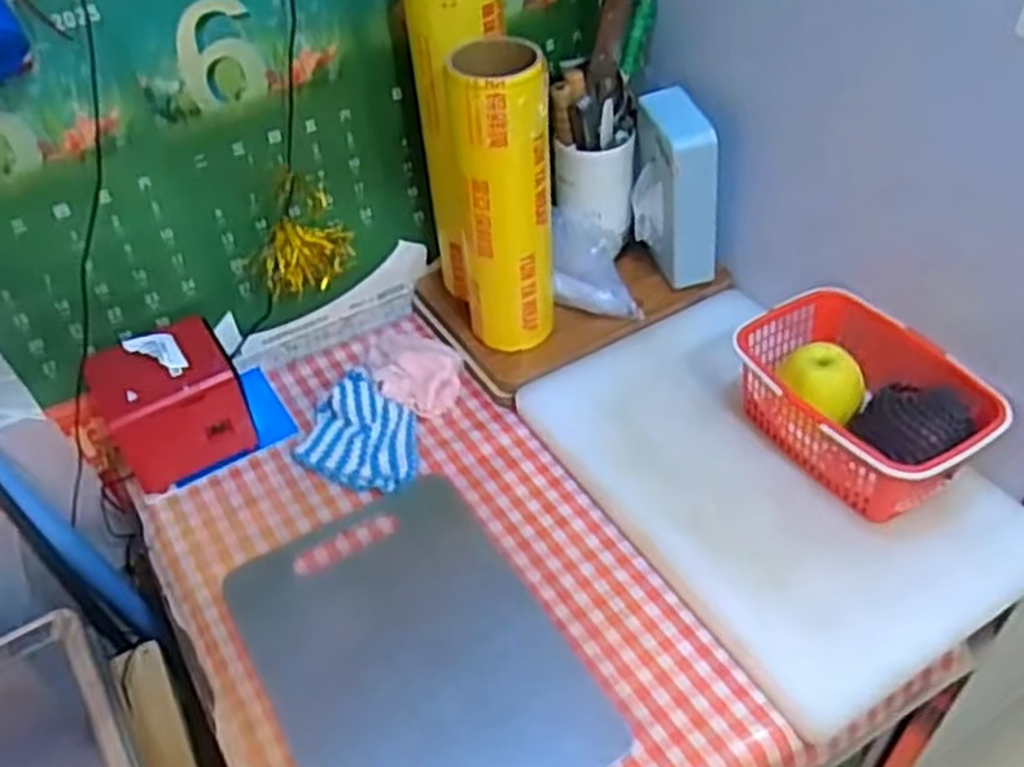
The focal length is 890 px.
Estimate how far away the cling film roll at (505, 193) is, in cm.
90.1
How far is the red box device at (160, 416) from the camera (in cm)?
92.2
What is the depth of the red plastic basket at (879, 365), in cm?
85.8
